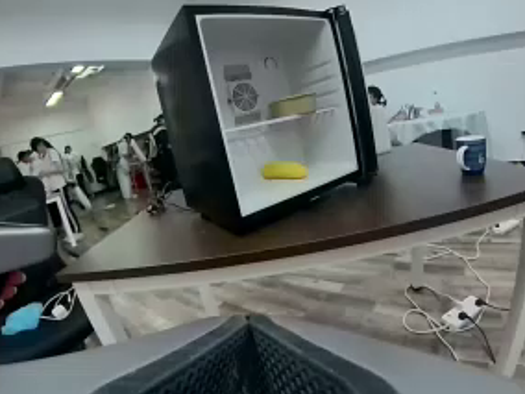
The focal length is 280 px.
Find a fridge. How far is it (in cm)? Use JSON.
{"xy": [256, 87], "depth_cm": 83.6}
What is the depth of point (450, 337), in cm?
92.8
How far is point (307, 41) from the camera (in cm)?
77.0
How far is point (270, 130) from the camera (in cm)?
87.5
